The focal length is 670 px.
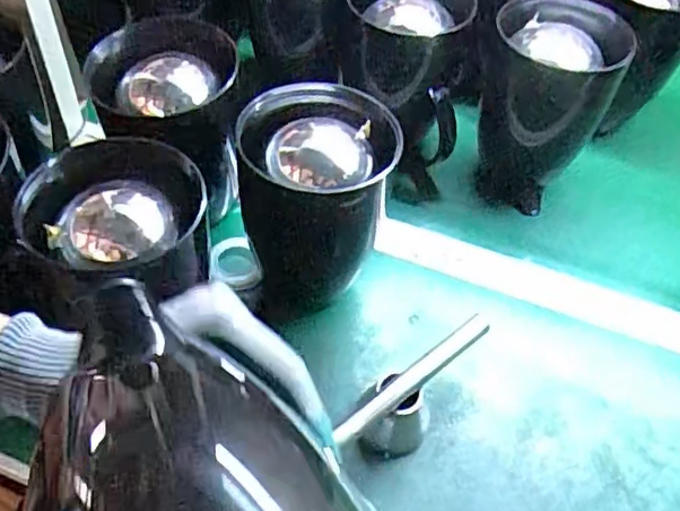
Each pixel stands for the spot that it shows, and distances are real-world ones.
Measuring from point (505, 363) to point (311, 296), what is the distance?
7.40 inches

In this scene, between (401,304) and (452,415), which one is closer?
(452,415)

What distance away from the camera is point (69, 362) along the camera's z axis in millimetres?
302

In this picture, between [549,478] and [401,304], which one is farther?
[401,304]

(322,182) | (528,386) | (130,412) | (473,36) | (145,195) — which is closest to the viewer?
(130,412)

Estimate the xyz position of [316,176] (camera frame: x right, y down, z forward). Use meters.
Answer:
(-0.019, -0.064, 0.546)

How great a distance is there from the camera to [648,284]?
72.2 centimetres

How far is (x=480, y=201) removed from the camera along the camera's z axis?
29.41 inches

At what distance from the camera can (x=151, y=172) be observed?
0.493 meters

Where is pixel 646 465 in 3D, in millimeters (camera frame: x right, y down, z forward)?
(257, 176, 577)

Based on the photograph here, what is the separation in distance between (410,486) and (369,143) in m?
0.281

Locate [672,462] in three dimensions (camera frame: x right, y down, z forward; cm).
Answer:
(27.9, 17.4, 57.9)

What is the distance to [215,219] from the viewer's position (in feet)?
2.305

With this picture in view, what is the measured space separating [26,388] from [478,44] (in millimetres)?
558

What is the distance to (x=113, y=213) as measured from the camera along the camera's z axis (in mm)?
489

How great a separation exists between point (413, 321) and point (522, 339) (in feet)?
0.338

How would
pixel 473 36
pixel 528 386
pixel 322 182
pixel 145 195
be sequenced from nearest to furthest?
pixel 145 195
pixel 322 182
pixel 528 386
pixel 473 36

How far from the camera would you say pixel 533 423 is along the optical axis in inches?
23.18

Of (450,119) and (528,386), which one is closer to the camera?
(528,386)

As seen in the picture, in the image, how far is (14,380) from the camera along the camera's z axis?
0.973ft

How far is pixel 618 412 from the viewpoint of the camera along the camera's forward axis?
605mm

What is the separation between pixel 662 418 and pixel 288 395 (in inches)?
17.70

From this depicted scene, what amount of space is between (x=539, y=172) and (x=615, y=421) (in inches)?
10.70
